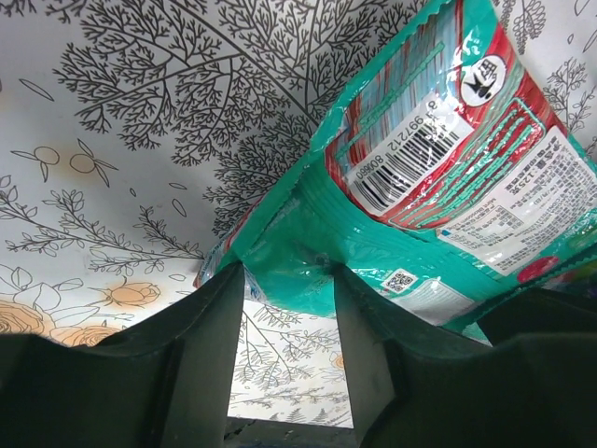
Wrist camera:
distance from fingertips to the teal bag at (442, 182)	0.07 m
